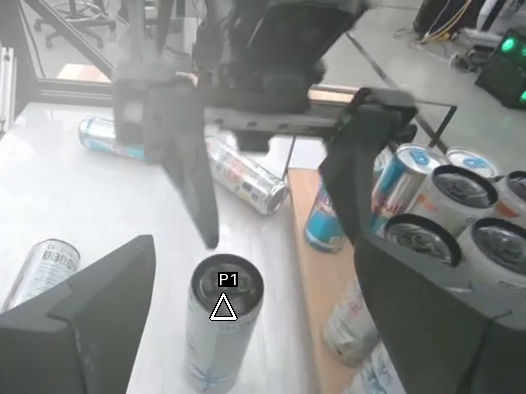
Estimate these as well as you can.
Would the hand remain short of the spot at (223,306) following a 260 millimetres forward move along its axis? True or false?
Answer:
False.
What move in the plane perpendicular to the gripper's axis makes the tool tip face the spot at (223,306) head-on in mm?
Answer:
9 to the left and 104 down
